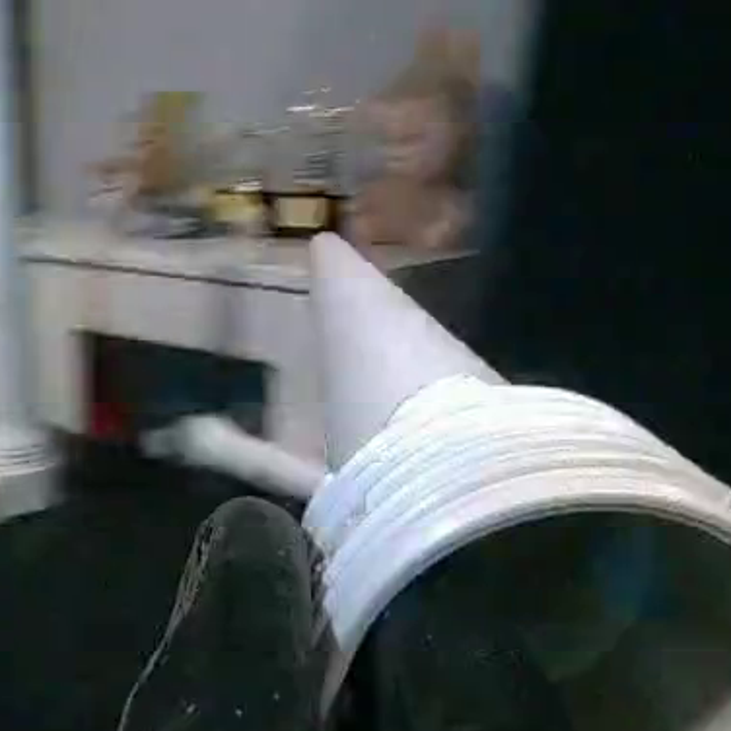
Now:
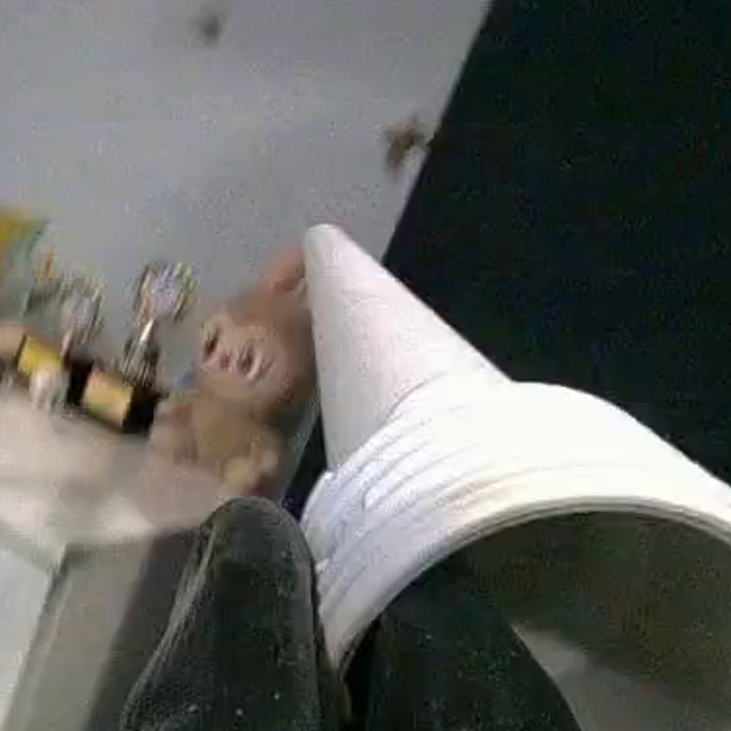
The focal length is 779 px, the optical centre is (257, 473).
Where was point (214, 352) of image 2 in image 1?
[389, 132]
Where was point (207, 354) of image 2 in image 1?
[382, 137]
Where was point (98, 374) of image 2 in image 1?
[290, 192]
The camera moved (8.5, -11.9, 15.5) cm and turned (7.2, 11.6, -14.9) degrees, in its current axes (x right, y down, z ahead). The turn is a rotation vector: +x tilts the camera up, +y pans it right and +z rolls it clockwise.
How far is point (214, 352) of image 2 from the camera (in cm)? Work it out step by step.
Match in image 1: (389, 132)
Lens distortion: small
With the camera's turn undone = (389, 132) rotated by (-7.2, -11.6, 14.9) degrees = (295, 271)
Disparity in x = 295 - 214 = 81 px
Pixels from centre = 295 - 257 = 38 px
Depth = (focal length · move right - pixels from centre · move ahead) / disparity = (779 · 8.5 - 38 · 15.5) / 81 = (6621.5 - 589) / 81 = 6032.5 / 81 = 74.5 cm
